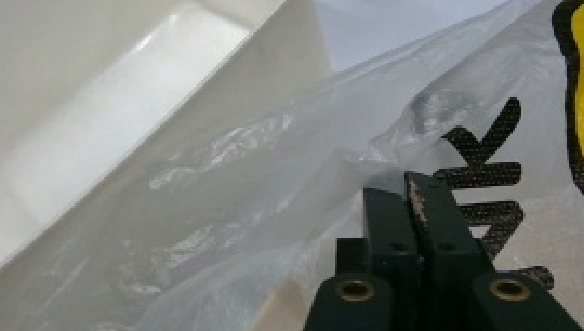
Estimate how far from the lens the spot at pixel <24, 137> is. I'd estimate 0.379 metres.
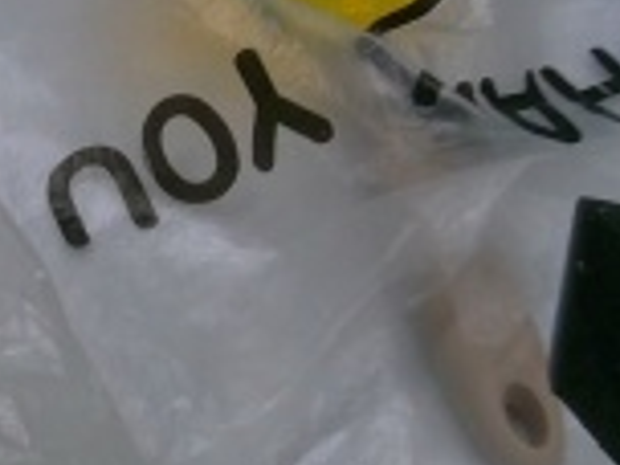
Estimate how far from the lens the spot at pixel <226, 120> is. I'd estimate 0.234 metres.
